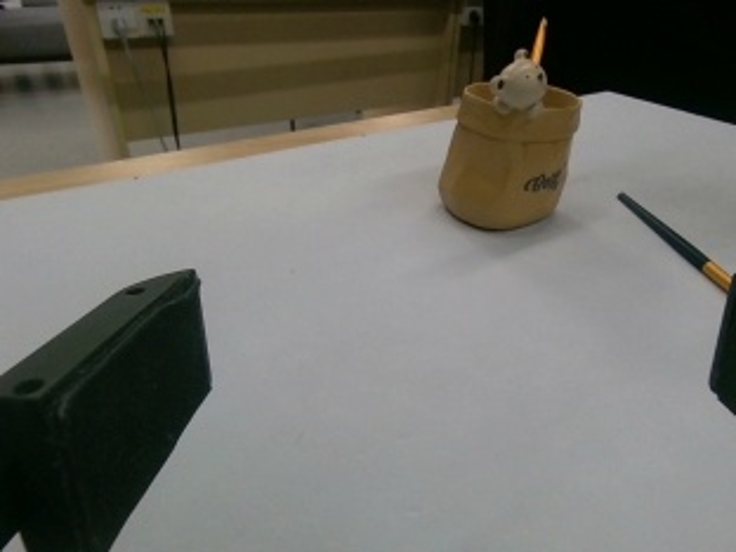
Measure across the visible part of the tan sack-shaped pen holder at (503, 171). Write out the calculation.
True size: about 7.6 cm
Opposite edges: (450, 142), (567, 169)
Size in the image = sqrt((567 - 450)^2 + (169 - 142)^2) = 120 px
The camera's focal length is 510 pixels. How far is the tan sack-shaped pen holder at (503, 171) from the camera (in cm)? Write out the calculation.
Depth = focal length * true size / size in the image = 510 * 7.6 / 120 = 32.3 cm
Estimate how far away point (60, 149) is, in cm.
226.4
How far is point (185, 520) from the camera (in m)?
0.16
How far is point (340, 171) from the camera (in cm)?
40.4
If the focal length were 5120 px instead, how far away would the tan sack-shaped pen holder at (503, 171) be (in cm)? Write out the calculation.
Depth = focal length * true size / size in the image = 5120 * 7.6 / 120 = 324.3 cm
